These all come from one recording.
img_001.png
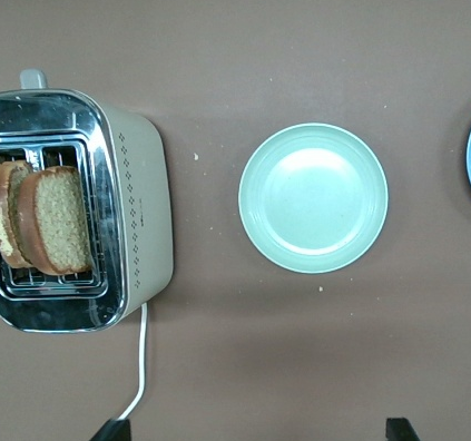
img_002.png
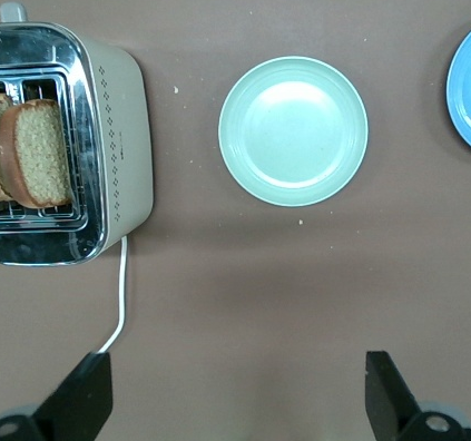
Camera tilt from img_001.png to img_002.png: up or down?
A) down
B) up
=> A
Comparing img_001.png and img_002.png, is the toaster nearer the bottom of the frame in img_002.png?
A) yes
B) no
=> B
